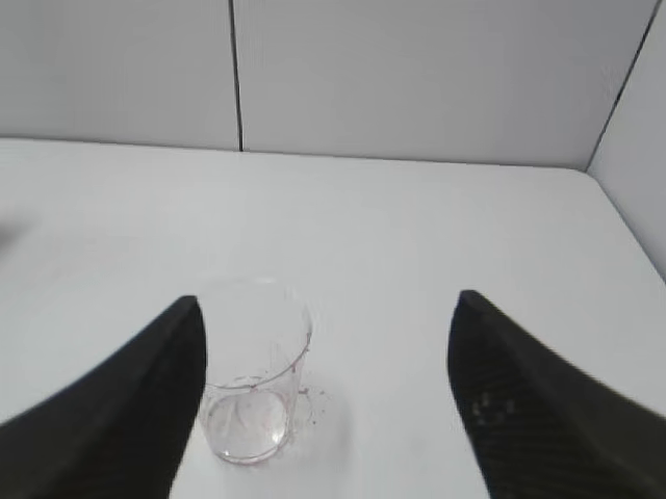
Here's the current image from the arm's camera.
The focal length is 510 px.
[request] Which has the lower depth value, the spot at pixel 625,355 or the spot at pixel 568,218?
[reply] the spot at pixel 625,355
[request] How far back from the lens is the spot at pixel 316,221, in inches?
[reply] 18.4 inches
[request] closest to cam between the spot at pixel 286,379 and the spot at pixel 568,159?
[reply] the spot at pixel 286,379
[request] Would the spot at pixel 566,77 be more than 34 inches from the camera in this shot? Answer yes or no.
[reply] no
[request] Guess how far the spot at pixel 210,62 is from the lens. In inches, please.
[reply] 20.4 inches
